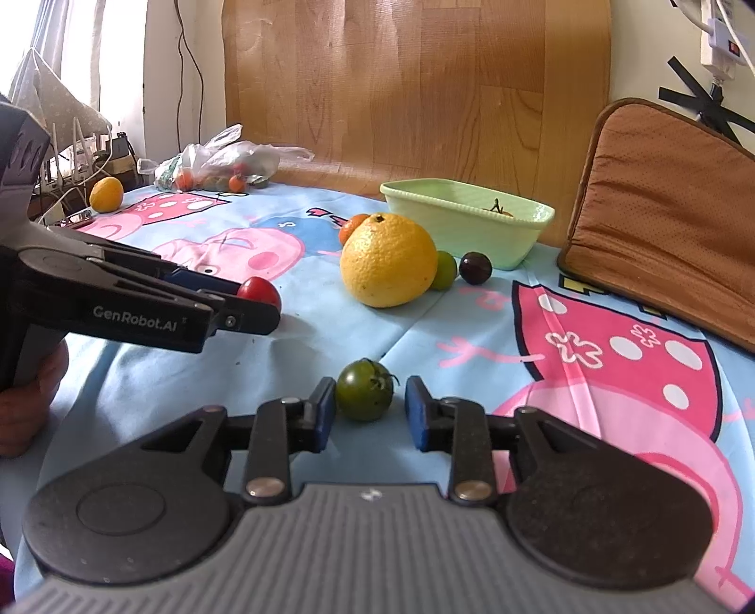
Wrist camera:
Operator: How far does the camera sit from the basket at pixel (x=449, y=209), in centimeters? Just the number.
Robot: 29.7
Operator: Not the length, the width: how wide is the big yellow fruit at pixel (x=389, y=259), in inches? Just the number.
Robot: 2.3
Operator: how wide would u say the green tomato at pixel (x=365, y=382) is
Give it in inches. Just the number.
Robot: 0.9
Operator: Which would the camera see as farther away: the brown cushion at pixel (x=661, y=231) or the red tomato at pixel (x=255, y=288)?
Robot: brown cushion
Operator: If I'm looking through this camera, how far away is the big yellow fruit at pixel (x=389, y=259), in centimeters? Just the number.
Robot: 21.0
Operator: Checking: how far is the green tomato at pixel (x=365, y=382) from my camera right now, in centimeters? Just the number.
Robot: 13.1
